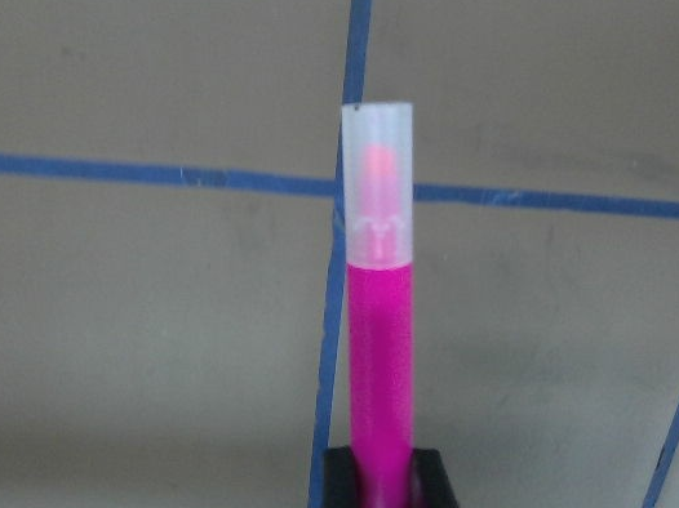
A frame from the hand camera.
Work out how far pixel [217, 221] is from the camera's viewpoint. I need it in metres. No need to be exact.
0.32 m

If you measured straight from pixel [49, 10] to pixel [217, 221] with a ruler, what would you get? I need it in metres. No need to be exact.
0.13 m

Need depth of pixel [124, 255] from the camera. I need it in metres. No need to be exact.
0.33 m

